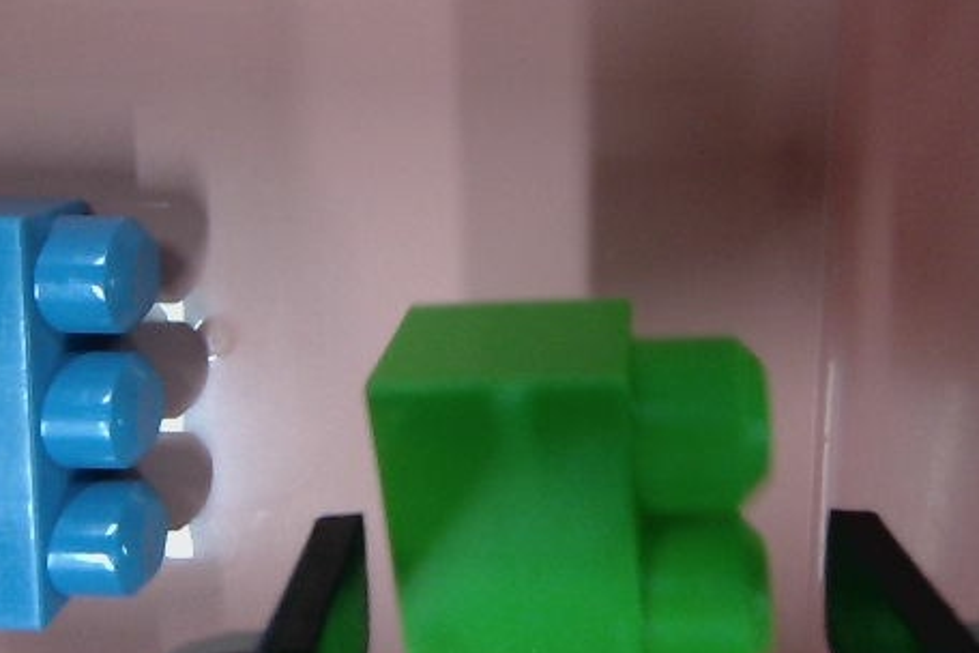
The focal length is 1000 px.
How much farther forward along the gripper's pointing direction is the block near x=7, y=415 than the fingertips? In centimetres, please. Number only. 5.8
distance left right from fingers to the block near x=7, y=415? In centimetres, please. 12.4 left
